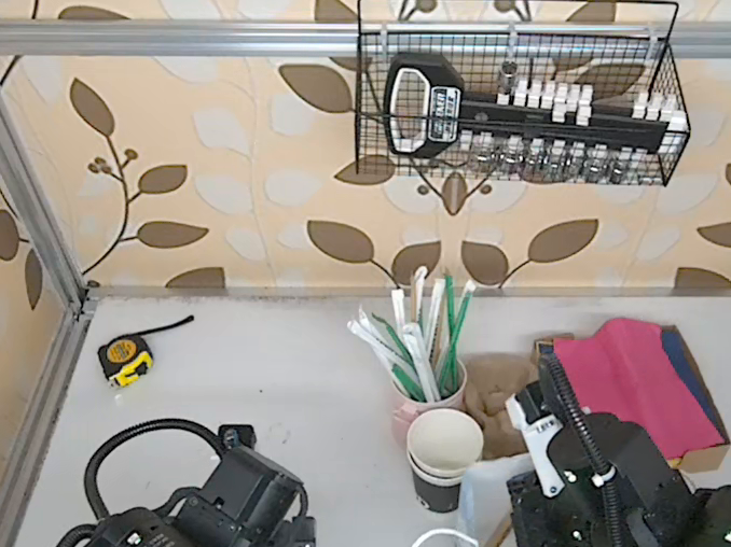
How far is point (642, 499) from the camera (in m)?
0.531
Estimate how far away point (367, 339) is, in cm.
92.5
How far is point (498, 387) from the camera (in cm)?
108.1
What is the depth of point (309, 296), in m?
1.226
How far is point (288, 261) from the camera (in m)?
1.223
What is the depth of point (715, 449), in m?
0.991
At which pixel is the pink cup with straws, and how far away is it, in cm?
(425, 372), 89.1 cm
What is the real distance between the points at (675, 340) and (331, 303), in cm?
50.7
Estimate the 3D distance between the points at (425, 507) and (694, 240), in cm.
58.7
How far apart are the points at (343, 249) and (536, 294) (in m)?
0.313
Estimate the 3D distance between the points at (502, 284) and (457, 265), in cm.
8.6
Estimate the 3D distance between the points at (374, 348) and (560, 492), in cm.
42.6
